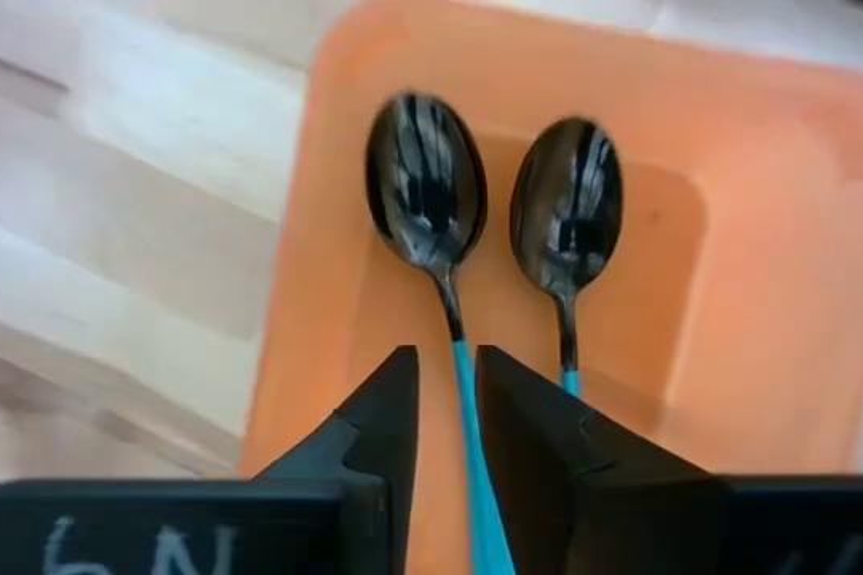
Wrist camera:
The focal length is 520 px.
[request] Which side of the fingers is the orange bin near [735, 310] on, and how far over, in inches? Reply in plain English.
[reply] It comes to 4 inches right.
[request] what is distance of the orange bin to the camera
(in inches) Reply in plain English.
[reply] About 7 inches from the camera.
